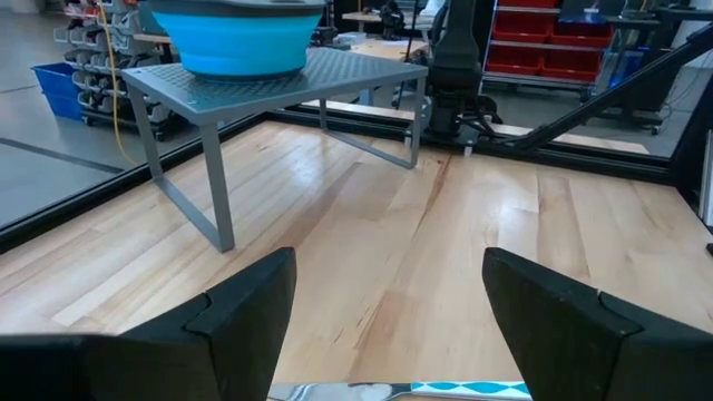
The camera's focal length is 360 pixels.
How should I move — left/right, up/down — so the gripper aims at the blue bowl near (231, 46)? -> For a straight-on approach to the blue bowl near (231, 46), shift the end effector 5 in to the left and 3 in up.
Would the hand remain short of the blue bowl near (231, 46) following a 5 in forward move along its axis? Reply YES or NO. -> YES.
